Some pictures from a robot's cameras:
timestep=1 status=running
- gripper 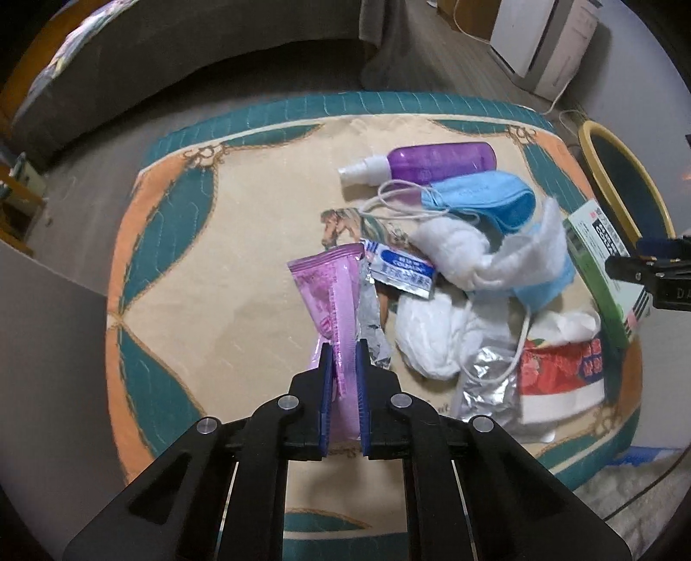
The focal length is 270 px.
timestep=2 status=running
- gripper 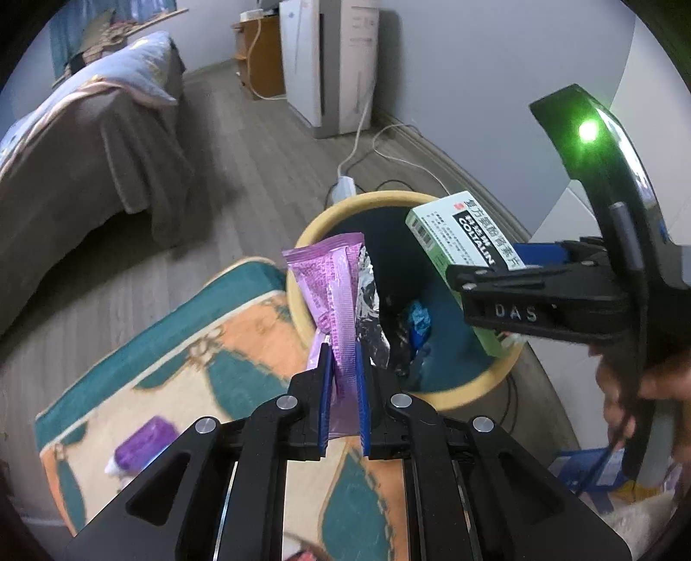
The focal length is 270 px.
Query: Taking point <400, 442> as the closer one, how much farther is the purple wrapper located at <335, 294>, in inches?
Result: Just about 2.4 inches.
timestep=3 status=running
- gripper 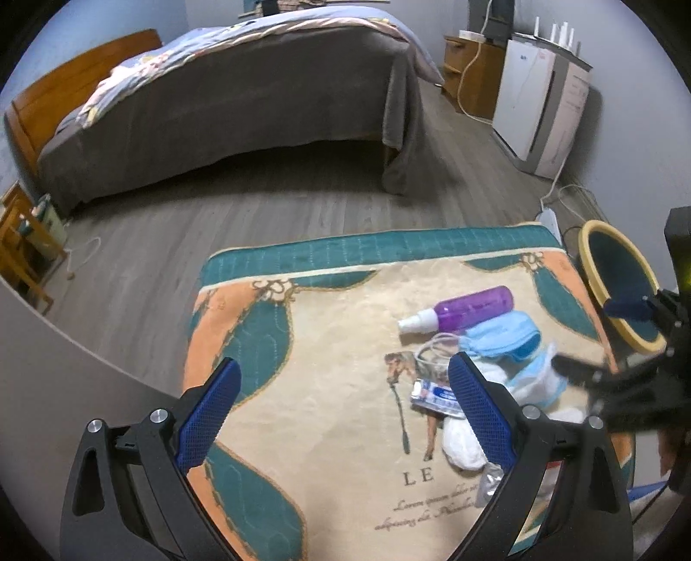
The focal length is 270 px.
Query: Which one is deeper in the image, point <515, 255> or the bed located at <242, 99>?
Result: Looks like the bed located at <242, 99>.
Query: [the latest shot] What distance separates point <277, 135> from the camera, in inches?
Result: Around 26.0 inches.
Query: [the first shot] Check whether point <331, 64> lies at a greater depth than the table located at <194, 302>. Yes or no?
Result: Yes.
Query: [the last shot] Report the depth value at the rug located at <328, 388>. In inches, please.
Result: I'd estimate 9.0 inches.
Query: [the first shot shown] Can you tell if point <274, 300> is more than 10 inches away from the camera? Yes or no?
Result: No.
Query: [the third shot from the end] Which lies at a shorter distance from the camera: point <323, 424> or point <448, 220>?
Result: Point <323, 424> is nearer.
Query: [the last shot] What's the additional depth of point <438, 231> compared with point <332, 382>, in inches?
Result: Looks like 3.5 inches.
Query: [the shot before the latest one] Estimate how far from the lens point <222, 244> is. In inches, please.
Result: 23.8 inches.
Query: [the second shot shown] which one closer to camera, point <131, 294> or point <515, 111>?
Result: Point <515, 111>.
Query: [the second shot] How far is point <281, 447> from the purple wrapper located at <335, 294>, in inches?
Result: Just about 3.1 inches.
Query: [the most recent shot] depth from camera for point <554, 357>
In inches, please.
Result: 5.6 inches.
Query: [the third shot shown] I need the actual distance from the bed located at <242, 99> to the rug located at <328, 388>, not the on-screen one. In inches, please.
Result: About 29.7 inches, straight-line.
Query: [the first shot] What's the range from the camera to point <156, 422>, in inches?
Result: Roughly 5.4 inches.
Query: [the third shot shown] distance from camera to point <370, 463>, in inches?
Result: Looks like 7.4 inches.
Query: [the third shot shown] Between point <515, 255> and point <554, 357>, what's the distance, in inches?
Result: Roughly 7.5 inches.
